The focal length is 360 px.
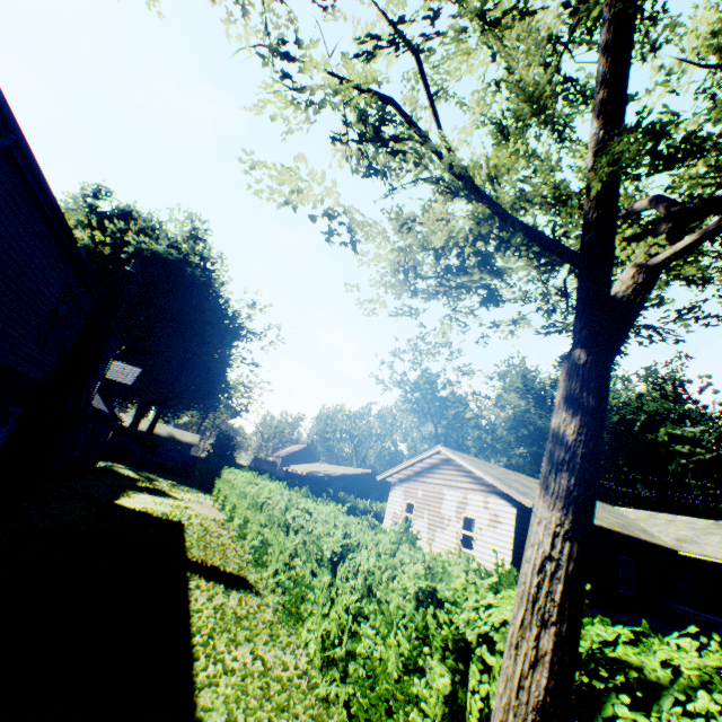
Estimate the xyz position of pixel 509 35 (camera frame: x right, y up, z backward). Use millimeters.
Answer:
(1226, 2691, -2984)

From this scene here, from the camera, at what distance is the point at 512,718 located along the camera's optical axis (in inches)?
109

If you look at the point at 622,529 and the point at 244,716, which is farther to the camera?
the point at 622,529

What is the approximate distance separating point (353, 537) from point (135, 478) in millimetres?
22932

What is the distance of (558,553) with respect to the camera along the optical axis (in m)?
3.09

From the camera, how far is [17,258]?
7953 mm

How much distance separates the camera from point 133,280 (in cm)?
1449

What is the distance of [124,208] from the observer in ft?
154

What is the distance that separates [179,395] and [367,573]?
67.8 metres

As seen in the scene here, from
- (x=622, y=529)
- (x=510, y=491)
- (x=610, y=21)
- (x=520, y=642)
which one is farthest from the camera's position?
(x=622, y=529)

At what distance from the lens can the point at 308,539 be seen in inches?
331

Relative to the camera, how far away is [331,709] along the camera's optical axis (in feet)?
17.0

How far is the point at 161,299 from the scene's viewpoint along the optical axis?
139 feet

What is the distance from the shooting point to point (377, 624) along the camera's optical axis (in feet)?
18.0

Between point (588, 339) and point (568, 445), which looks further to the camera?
point (588, 339)

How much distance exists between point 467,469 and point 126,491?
1750cm

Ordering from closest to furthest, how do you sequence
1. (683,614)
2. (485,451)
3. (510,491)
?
(510,491)
(683,614)
(485,451)

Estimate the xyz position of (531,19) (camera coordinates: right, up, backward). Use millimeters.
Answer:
(1352, 2699, -2855)

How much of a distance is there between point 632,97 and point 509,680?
7.01 meters

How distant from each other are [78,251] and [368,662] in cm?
1134

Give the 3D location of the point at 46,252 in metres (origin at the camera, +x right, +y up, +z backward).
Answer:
(-7.78, 2.70, -8.94)

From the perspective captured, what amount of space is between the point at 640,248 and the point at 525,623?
4.28 m

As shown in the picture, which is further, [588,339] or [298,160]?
[588,339]
